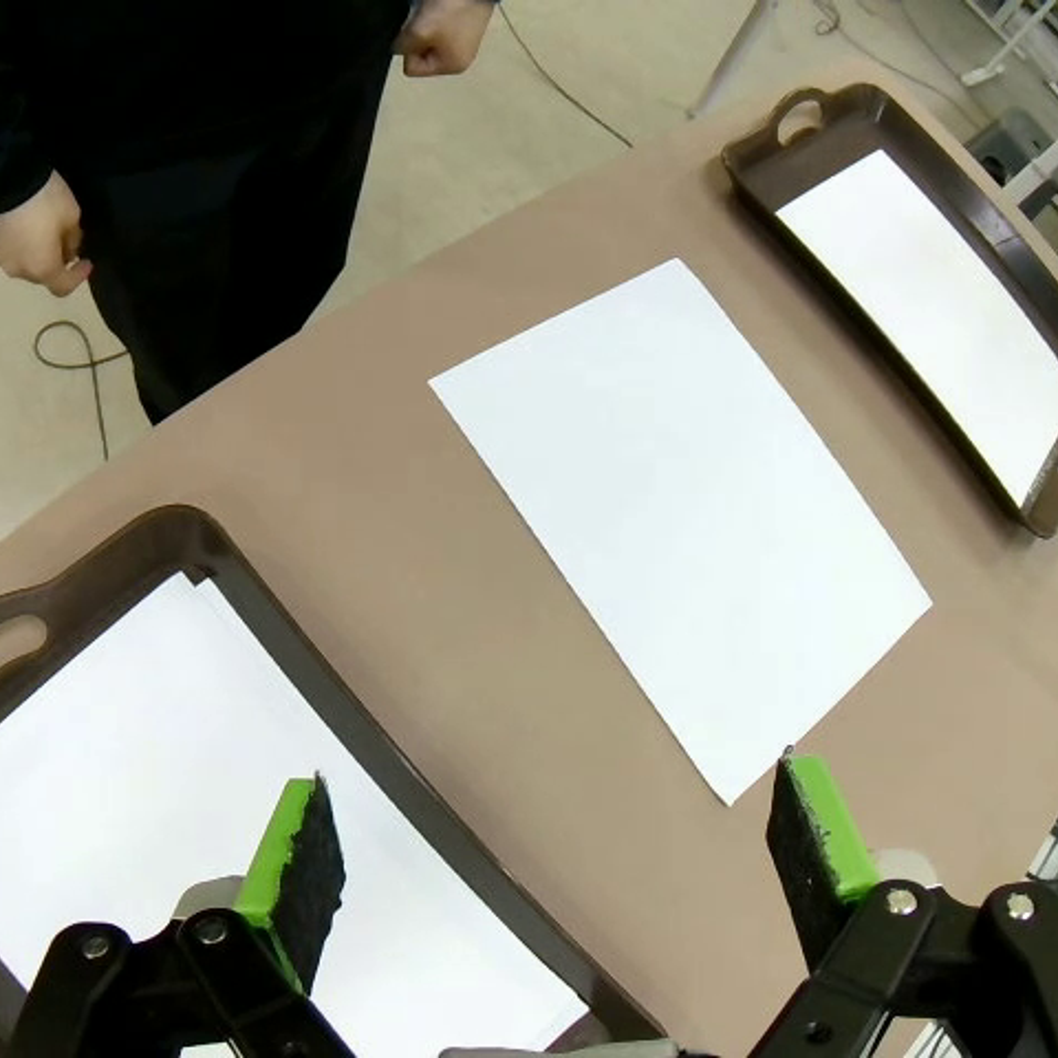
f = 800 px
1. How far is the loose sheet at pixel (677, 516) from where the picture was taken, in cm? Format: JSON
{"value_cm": 46.4}
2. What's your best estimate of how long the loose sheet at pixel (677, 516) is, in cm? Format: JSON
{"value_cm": 29.5}
